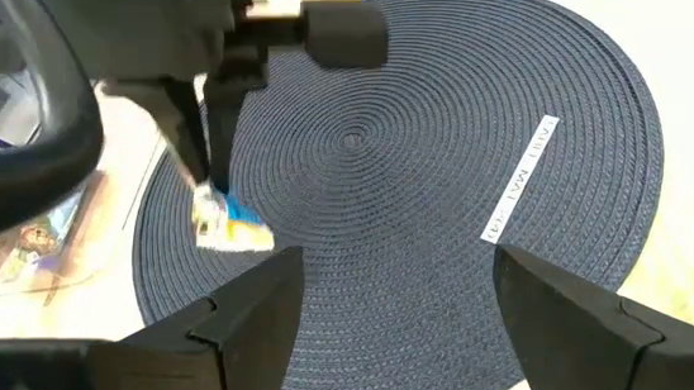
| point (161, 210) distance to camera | 0.342 m |
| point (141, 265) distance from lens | 0.315 m |
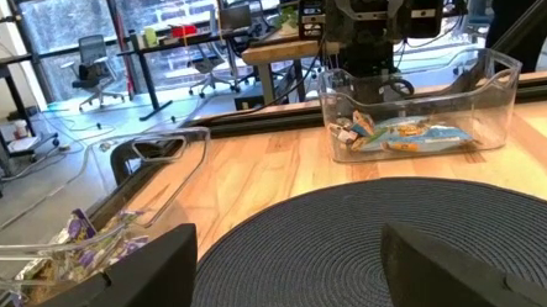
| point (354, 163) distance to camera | 0.574 m |
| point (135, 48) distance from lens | 4.576 m |
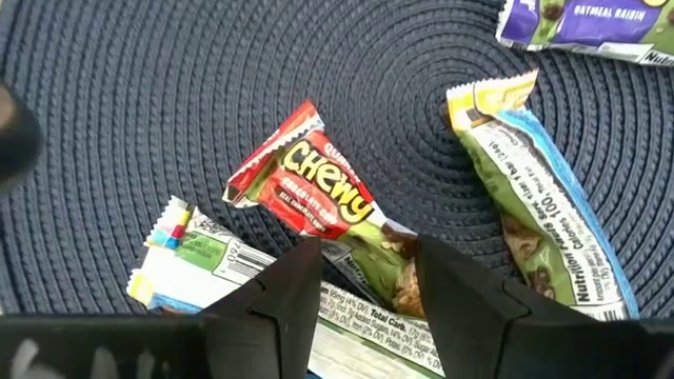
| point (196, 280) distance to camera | 0.113 m |
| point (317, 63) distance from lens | 0.137 m |
